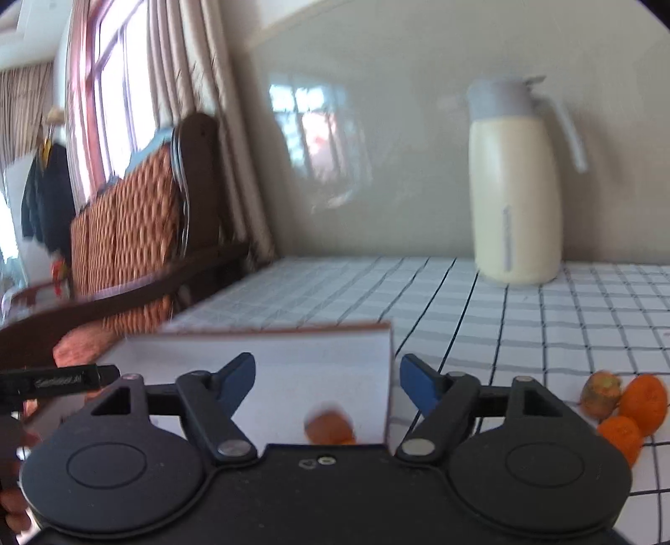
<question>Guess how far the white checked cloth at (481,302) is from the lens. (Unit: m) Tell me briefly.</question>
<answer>Looks like 0.345 m.</answer>
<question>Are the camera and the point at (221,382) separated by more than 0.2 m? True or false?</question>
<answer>False.</answer>
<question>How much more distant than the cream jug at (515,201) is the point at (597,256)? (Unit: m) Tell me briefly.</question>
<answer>About 0.054 m further away.</answer>
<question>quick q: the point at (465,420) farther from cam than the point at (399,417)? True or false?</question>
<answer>False.</answer>
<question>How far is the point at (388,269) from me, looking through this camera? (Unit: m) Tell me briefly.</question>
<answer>The point at (388,269) sits about 0.514 m away.</answer>
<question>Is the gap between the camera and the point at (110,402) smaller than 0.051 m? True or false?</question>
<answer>False.</answer>
